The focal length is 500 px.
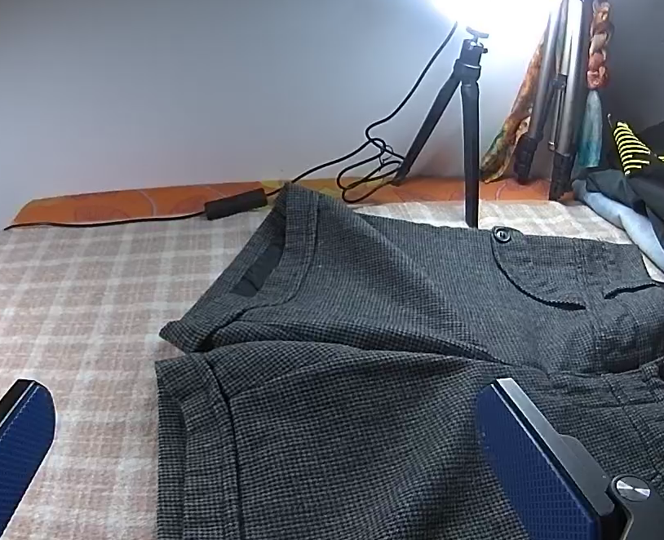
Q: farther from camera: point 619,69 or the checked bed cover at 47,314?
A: point 619,69
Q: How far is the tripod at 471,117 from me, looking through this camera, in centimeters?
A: 52.2 cm
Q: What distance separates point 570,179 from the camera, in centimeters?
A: 62.9 cm
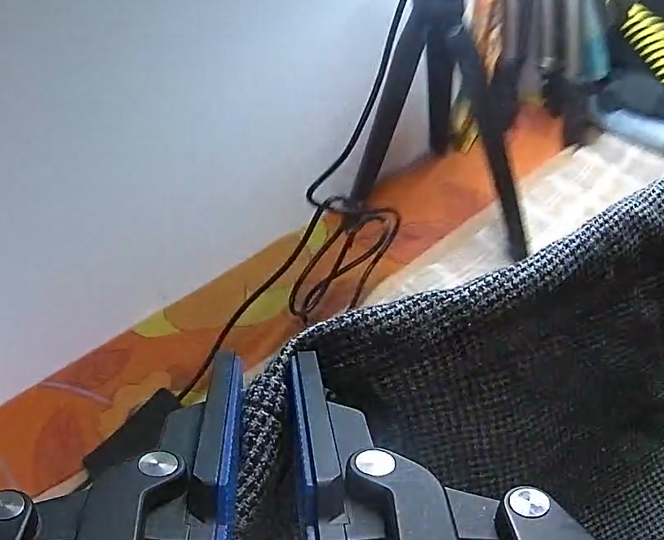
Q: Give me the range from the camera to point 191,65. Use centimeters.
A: 24.4 cm
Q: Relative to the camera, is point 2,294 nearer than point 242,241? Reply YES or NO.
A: YES
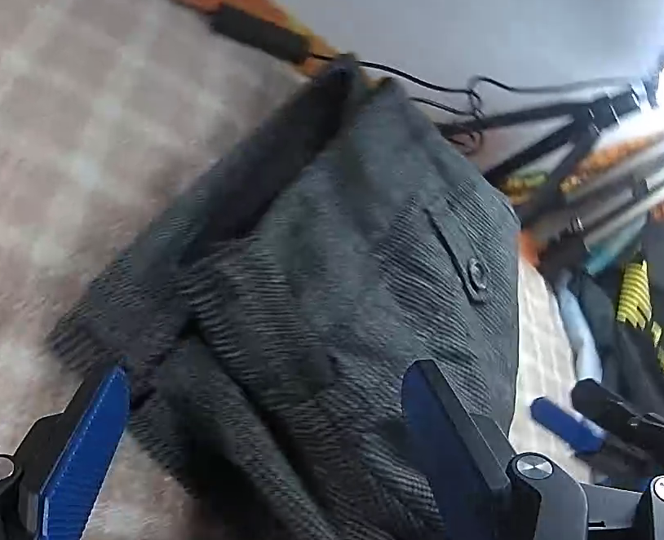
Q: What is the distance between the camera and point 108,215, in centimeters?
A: 17.6 cm
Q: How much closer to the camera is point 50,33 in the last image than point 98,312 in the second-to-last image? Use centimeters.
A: 11.0 cm
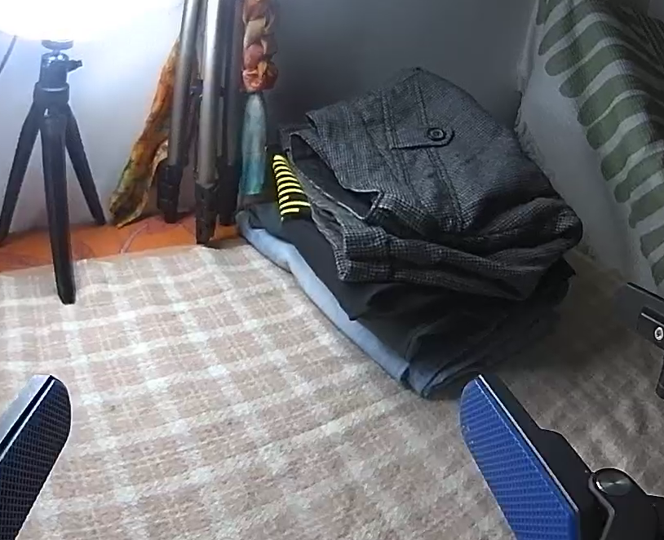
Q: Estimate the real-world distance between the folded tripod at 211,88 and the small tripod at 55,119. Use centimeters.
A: 14.1 cm
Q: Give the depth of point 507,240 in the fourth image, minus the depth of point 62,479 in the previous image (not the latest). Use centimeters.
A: 30.7 cm
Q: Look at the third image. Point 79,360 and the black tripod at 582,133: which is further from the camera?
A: the black tripod at 582,133
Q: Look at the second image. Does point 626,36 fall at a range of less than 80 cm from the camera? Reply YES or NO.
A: YES
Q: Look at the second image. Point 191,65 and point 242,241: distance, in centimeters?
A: 12.9 cm
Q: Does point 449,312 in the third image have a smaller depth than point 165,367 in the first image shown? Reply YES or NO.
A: YES
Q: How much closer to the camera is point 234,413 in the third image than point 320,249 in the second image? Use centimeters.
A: 20.6 cm
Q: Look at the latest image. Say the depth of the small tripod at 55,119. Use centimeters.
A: 34.9 cm
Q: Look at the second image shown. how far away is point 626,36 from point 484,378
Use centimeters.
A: 37.8 cm
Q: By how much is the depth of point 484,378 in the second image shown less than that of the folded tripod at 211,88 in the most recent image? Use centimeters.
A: 27.6 cm
